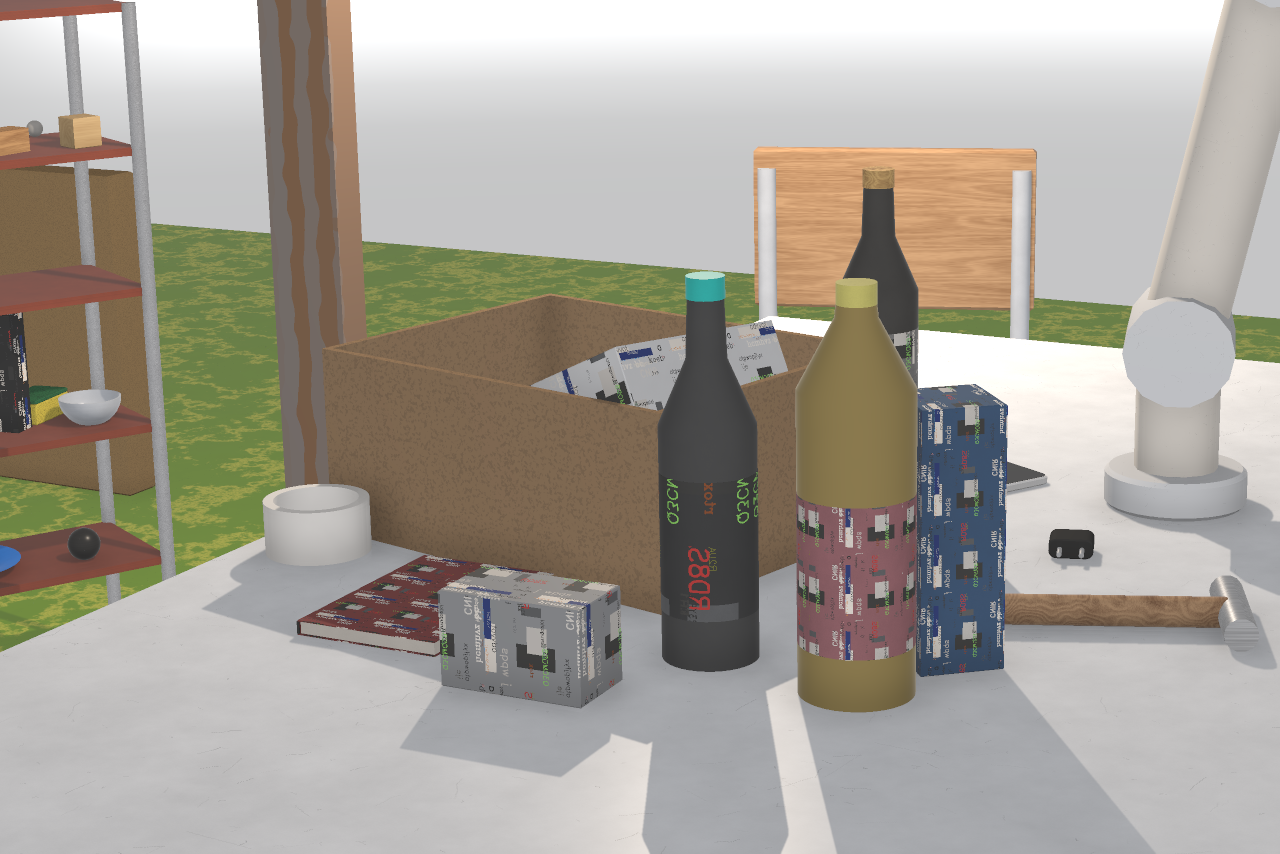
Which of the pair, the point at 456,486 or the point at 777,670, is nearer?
the point at 777,670

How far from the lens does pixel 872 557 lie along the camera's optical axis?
183.3 cm

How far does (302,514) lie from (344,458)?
3.99 inches

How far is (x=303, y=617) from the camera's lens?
205.8 centimetres

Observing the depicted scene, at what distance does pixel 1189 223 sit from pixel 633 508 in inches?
22.89

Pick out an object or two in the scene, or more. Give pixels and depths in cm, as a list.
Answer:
- bottle [708, 499]: 191.7 cm
- plug [1071, 544]: 220.1 cm

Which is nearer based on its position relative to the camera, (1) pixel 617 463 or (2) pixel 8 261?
(1) pixel 617 463

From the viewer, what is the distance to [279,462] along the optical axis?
5390 millimetres

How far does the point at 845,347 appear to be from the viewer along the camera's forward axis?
181.4cm

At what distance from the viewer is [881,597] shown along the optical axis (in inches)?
72.52

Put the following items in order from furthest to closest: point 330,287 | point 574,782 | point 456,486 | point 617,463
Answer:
point 330,287, point 456,486, point 617,463, point 574,782

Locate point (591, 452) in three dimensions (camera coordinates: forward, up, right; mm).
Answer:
(2099, -21, -40)

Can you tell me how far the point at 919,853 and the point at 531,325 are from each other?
988 millimetres

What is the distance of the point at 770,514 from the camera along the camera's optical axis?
217.3cm

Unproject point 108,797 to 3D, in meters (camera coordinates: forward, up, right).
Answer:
(1.737, -0.252, -0.362)

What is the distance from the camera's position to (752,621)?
196.0 centimetres

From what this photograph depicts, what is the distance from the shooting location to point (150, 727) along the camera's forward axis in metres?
1.86

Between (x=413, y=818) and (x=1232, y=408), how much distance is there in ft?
4.27
